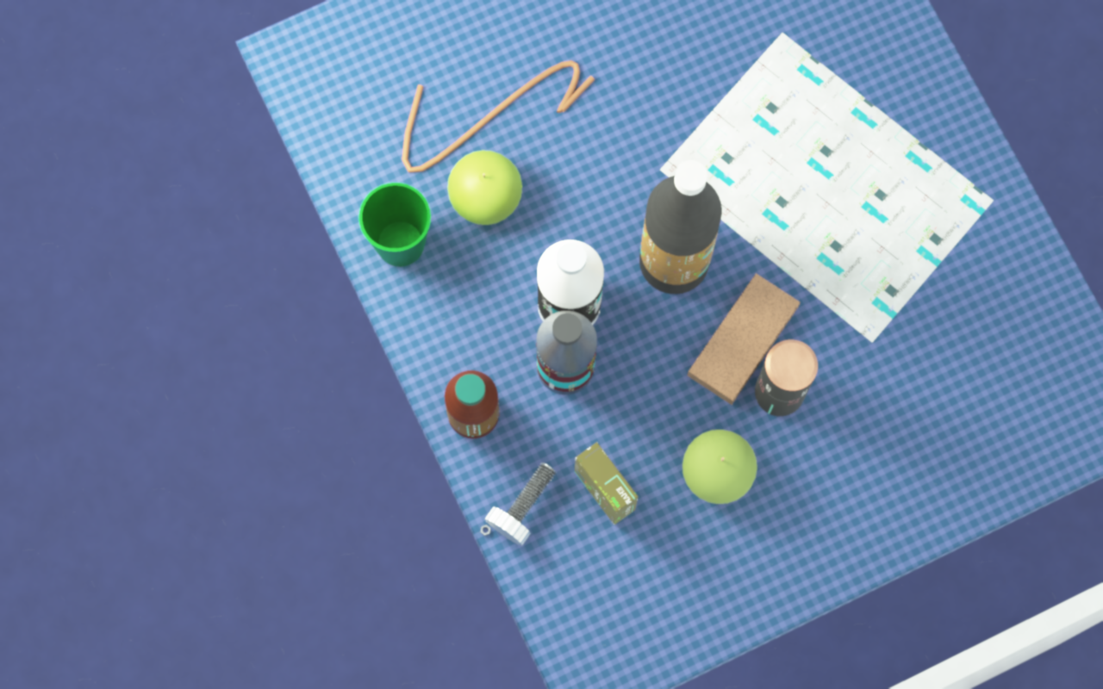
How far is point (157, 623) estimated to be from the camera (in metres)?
3.407

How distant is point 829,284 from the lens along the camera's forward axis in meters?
2.571

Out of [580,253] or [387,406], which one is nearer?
[580,253]

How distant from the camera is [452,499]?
345.1 cm

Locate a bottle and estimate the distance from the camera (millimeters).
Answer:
(680,230), 2368 millimeters

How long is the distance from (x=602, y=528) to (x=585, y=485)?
1.92 inches

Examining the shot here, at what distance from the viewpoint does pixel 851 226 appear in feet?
8.485

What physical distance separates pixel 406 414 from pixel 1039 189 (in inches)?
39.48

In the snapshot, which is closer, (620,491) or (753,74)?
(620,491)

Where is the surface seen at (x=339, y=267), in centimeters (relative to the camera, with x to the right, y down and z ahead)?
(-31.5, -11.4, 353.3)

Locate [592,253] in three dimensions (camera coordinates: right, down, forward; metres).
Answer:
(0.042, -0.093, 2.430)

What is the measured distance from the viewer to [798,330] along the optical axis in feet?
8.395

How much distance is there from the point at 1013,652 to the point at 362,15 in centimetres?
103.4

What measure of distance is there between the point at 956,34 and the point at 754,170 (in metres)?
1.132

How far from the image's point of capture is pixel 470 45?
2634 millimetres

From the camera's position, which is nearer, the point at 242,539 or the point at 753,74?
the point at 753,74

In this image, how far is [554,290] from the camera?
2.421m

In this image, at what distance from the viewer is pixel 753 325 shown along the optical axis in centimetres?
253.8
